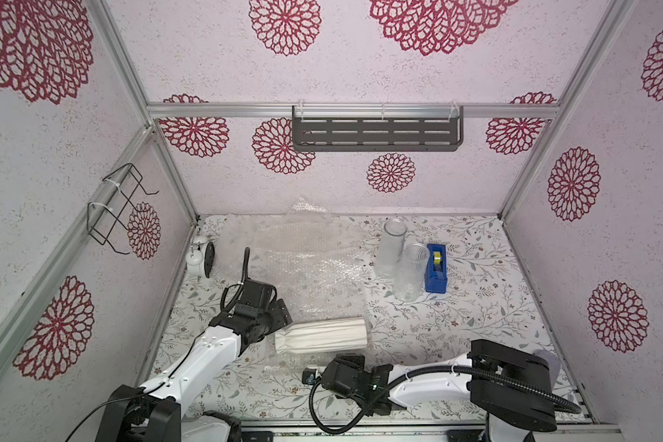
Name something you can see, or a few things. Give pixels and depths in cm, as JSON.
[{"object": "blue tape dispenser", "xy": [436, 279], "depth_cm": 98.1}]
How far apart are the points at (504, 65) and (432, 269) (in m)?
0.590
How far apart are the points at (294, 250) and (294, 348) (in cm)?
34.4
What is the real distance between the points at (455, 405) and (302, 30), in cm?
100.4
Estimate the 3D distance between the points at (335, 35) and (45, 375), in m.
0.977
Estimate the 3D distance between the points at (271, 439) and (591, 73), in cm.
121.7
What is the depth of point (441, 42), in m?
0.830
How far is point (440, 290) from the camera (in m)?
1.011
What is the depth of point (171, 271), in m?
1.136
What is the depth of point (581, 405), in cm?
83.9
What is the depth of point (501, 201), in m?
1.244
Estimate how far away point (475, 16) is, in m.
0.787
